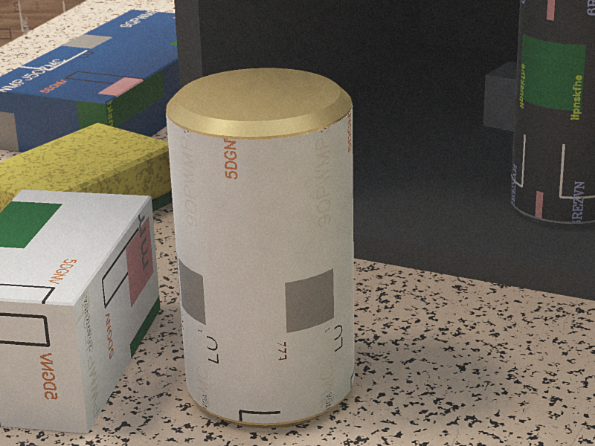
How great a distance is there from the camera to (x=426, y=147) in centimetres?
68.9

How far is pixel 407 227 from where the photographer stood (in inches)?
23.45

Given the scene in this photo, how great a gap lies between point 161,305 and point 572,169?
19.7 cm

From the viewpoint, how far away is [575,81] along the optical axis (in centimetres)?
55.6

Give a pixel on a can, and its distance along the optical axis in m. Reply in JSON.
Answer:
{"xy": [264, 243], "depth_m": 0.431}

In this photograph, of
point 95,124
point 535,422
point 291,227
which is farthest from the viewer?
point 95,124

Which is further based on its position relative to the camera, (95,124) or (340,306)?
(95,124)

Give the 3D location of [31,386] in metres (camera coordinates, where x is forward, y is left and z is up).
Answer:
(0.462, 0.098, -0.061)

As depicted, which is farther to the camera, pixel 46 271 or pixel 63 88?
pixel 63 88

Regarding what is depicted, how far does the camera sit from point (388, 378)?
497mm

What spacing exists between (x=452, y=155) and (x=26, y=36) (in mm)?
419

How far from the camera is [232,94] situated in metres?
0.443

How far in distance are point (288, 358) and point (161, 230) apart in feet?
0.640

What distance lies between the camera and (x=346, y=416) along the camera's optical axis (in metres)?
0.473

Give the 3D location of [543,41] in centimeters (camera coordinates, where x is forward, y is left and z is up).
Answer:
(55.6, -10.9, 8.1)

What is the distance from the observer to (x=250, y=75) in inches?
18.16

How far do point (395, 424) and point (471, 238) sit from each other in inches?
5.52

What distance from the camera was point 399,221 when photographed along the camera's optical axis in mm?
602
